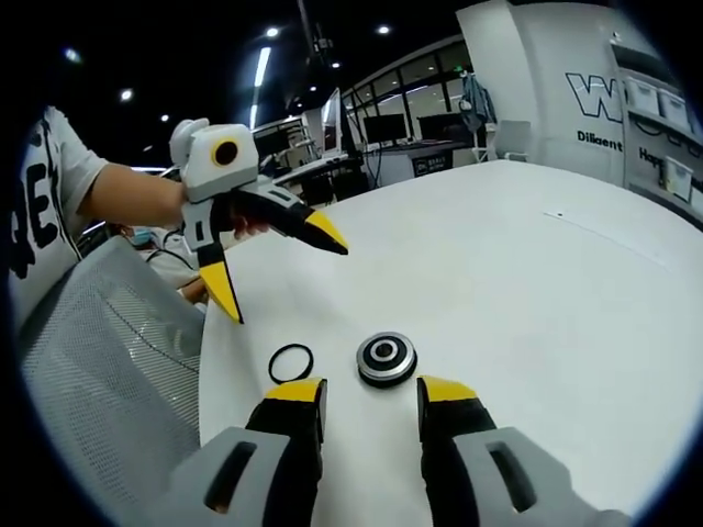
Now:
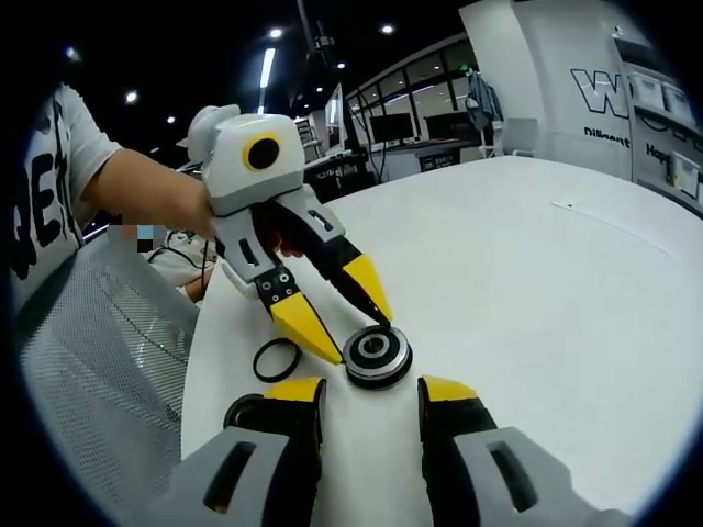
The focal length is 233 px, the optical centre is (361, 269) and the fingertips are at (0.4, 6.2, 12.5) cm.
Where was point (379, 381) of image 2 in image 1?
[387, 382]
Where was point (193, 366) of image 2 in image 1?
[206, 369]
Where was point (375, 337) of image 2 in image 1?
[385, 343]
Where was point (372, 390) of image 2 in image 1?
[380, 390]
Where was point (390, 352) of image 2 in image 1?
[398, 357]
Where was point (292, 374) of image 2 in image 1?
[305, 377]
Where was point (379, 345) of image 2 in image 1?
[389, 349]
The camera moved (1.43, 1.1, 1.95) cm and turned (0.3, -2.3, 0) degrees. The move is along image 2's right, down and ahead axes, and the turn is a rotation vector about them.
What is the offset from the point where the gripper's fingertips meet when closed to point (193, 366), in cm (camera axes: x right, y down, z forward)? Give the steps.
In image 1: (206, 369)
Lens distortion: too large to triangulate
Estimated depth ≈ 17.6 cm
Right of the camera ≈ -17.0 cm
Down from the camera ≈ 9.8 cm
Offset = (right, down, depth) - fingertips = (-17.0, 9.8, 17.6) - (0.4, 6.2, 12.5) = (-17.4, 3.6, 5.1) cm
Between the fingers? no
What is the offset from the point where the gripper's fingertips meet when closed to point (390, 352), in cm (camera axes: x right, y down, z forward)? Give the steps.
In image 1: (398, 357)
Lens distortion: small
Without the rotation = (398, 357) rotated by (-0.3, 2.3, 0) degrees = (408, 359)
Parallax in x = 408 - 390 = 18 px
Pixels from centre = 408 - 361 = 47 px
Depth = (focal length × move right - pixels from centre × move ahead) / parallax = (233 × 1.43 - 47 × 1.95) / 18 = (333.19 - 91.65) / 18 = 241.54 / 18 = 13.4 cm
Right of the camera ≈ 1.8 cm
Down from the camera ≈ 5.1 cm
Offset = (right, down, depth) - fingertips = (1.8, 5.1, 13.4) - (0.4, 6.2, 12.5) = (1.4, -1.1, 0.9) cm
Between the fingers? maybe
